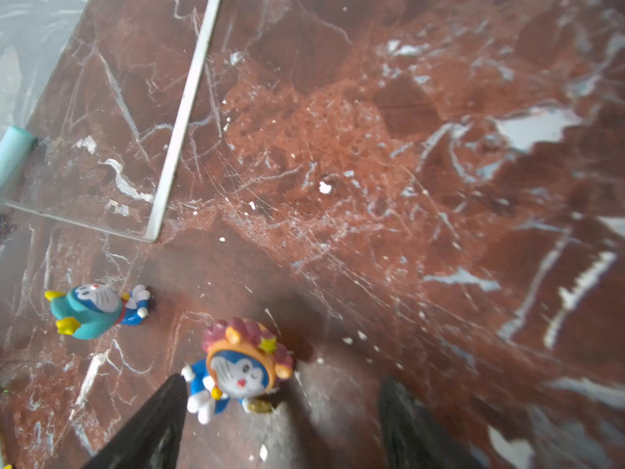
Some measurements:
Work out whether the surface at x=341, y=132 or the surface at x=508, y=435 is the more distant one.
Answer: surface at x=341, y=132
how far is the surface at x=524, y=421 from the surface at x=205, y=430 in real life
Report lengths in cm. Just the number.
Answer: 12.7
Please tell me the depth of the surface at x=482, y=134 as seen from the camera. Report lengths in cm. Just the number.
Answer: 11.1
